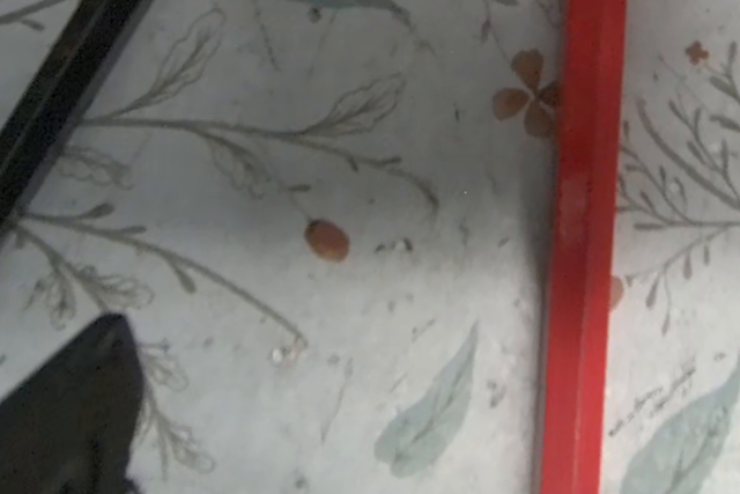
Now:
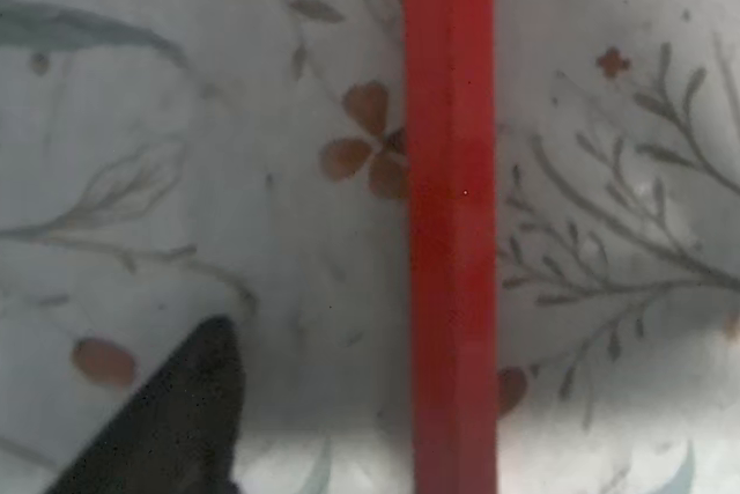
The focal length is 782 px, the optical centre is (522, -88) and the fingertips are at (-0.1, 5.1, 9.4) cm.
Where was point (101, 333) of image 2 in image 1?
[328, 217]
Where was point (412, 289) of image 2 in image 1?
[551, 206]
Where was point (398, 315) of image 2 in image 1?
[536, 225]
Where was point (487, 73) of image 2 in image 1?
[620, 50]
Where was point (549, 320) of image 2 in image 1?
[642, 241]
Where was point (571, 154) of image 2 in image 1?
[665, 116]
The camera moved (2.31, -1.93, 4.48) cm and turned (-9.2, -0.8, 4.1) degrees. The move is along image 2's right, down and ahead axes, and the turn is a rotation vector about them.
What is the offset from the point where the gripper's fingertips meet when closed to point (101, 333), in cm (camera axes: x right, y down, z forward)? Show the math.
Match in image 1: (328, 217)
Lens distortion: small
With the camera's turn undone = (328, 217) rotated by (9.2, 0.8, -4.1) degrees = (365, 91)
Disparity in x = 365 - 101 = 264 px
Pixels from centre = 365 - 522 = -157 px
Depth = (focal length * move right - pixels from centre * move ahead) / disparity = (782 * 2.31 - (-157) * 4.48) / 264 = (1806.42 - (-703.36)) / 264 = 2509.78 / 264 = 9.5 cm
Right of the camera ≈ -5.1 cm
Down from the camera ≈ 4.8 cm
Offset = (right, down, depth) - fingertips = (-5.1, 4.8, 9.5) - (-0.1, 5.1, 9.4) = (-5.0, -0.3, 0.1) cm
Between the fingers? no
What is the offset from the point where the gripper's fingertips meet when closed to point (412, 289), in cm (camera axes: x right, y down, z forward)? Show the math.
Match in image 1: (551, 206)
Lens distortion: small
With the camera's turn undone = (551, 206) rotated by (9.2, 0.8, -4.1) degrees = (576, 67)
Disparity in y = 67 - 289 = -222 px
Pixels from centre = 67 - (-88) = 155 px
Depth = (focal length * move down - pixels from centre * move ahead) / disparity = (782 * (-1.93) - 155 * 4.48) / (-222) = (-1509.26 - 694.4) / (-222) = -2203.66 / (-222) = 9.9 cm
Right of the camera ≈ -1.4 cm
Down from the camera ≈ 4.5 cm
Offset = (right, down, depth) - fingertips = (-1.4, 4.5, 9.9) - (-0.1, 5.1, 9.4) = (-1.3, -0.6, 0.5) cm
Between the fingers? maybe
